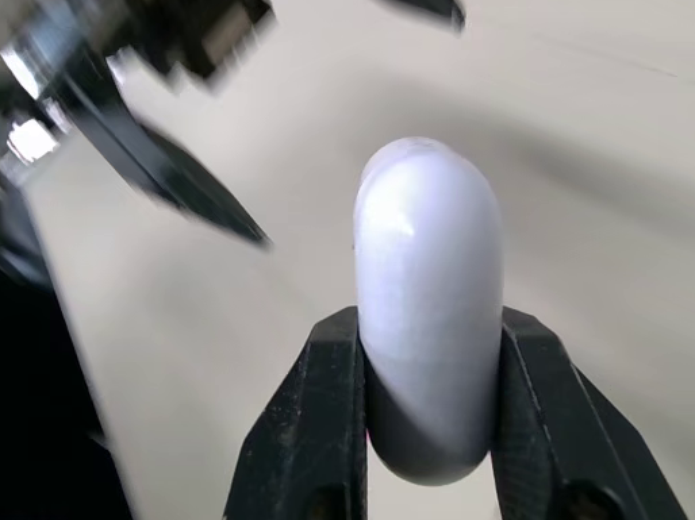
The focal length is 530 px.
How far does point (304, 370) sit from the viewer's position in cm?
7.1

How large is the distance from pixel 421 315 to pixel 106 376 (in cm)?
38.9

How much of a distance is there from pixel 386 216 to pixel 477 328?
1.9 centimetres

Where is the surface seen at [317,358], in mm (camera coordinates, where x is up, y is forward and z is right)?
(-14, 73, -4)

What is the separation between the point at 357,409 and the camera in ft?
0.21

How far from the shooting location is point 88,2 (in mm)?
138

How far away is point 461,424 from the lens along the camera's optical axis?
71 mm

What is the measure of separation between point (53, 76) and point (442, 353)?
0.12 m

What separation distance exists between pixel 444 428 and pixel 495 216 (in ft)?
0.10

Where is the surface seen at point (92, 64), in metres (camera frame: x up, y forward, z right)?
(0.051, 0.140, -0.066)

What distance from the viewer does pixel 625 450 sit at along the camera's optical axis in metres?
0.06

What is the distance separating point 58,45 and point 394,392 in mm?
124

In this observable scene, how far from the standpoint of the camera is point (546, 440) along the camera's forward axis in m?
0.06

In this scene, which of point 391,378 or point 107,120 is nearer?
point 391,378

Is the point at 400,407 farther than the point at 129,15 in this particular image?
No

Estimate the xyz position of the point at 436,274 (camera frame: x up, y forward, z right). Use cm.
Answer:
(-0.2, 6.7, 1.1)

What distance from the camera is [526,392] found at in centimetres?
6.5

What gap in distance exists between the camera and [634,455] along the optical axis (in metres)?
0.06

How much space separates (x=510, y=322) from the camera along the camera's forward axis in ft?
0.26
